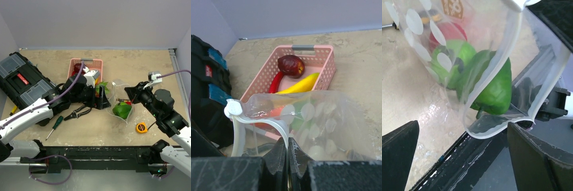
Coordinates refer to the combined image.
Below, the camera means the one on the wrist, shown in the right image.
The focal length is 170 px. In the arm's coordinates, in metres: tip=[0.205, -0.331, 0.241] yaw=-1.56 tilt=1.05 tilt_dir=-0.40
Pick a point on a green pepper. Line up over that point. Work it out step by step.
Green pepper: pixel (494, 89)
Where the gripper would land: (399, 115)
Error right in the image ≈ 0.058 m
Error up in the image ≈ 0.037 m
Image right, in the arm's axes = (cos(yaw), sin(yaw)) = (cos(-1.56), sin(-1.56)) = (0.011, -1.000)
Image up, in the arm's axes = (-sin(yaw), cos(yaw)) = (1.000, 0.011)
Move = error right * image right + error up * image up = 0.058 * (0.011, -1.000) + 0.037 * (1.000, 0.011) = (0.038, -0.058) m
New position = tip + move = (0.205, -0.331) + (0.038, -0.058) = (0.243, -0.389) m
Distance to move = sqrt(0.038^2 + (-0.058)^2) = 0.069 m
Already lined up (within 0.02 m)? 0.069 >= 0.02, so no
